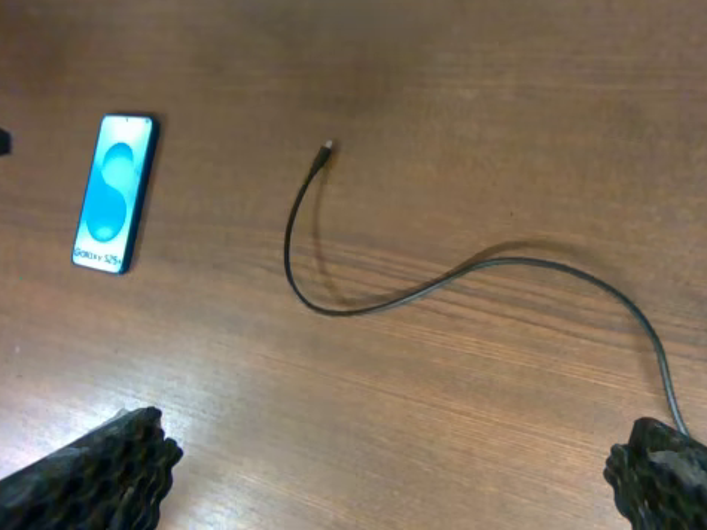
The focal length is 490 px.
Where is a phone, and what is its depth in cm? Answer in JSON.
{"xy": [110, 215], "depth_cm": 48.1}
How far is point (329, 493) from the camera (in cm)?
37.7
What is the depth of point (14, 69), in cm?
57.6
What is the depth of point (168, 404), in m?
0.438
